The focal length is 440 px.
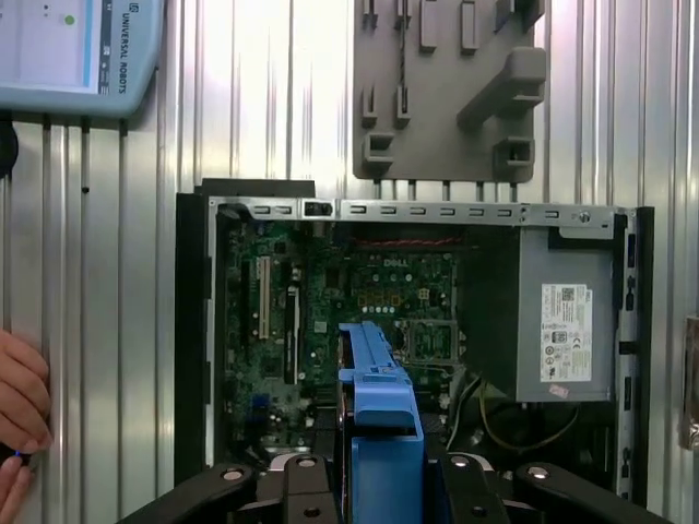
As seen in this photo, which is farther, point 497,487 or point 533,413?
point 533,413

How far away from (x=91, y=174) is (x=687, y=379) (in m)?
0.733

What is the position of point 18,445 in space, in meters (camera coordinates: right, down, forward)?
(-0.329, 0.179, 0.429)

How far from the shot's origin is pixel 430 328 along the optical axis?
476 mm

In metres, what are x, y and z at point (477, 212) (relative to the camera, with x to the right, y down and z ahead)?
(0.097, -0.041, 0.322)

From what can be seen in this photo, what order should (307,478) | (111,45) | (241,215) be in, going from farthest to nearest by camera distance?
(111,45) → (241,215) → (307,478)

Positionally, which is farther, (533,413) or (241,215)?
(533,413)

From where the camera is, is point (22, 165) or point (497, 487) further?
point (22, 165)

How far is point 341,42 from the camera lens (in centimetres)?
48.7

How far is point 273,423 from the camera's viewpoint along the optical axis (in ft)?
1.501

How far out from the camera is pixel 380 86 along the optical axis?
0.480 m

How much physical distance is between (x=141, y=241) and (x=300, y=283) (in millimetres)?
199

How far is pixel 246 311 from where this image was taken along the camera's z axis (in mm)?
458

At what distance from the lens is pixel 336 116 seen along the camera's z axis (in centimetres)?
48.8

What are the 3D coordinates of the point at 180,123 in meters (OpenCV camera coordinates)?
(-0.183, -0.158, 0.475)

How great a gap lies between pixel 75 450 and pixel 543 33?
712mm

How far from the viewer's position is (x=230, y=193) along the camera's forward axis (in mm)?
321

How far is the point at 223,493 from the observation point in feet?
0.326

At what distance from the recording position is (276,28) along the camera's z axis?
0.482 m

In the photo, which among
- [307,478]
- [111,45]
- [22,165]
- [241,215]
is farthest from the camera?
[22,165]

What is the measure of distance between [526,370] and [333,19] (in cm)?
42.1

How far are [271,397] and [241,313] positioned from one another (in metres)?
0.096

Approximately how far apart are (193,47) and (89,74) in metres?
0.112
